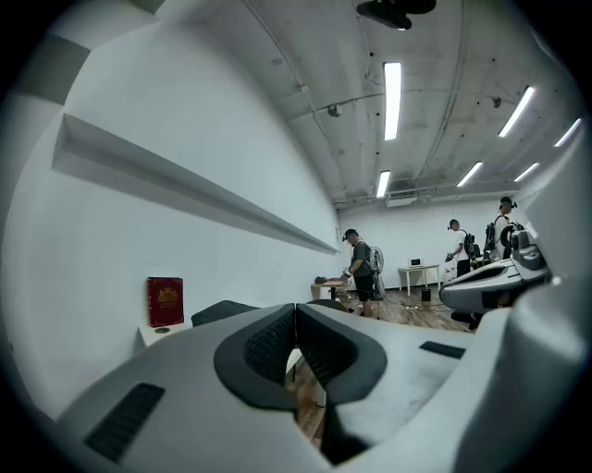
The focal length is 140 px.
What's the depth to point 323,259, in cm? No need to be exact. Approximately 282cm.
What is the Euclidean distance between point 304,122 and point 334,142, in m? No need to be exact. Around 0.75m, point to point.
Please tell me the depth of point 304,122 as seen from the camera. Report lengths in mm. Roughly 1760mm.
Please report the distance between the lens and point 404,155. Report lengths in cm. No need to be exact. That's 240cm.
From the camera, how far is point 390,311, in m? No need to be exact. 2.19m from the camera.
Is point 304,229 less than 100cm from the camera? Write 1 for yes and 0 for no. 0
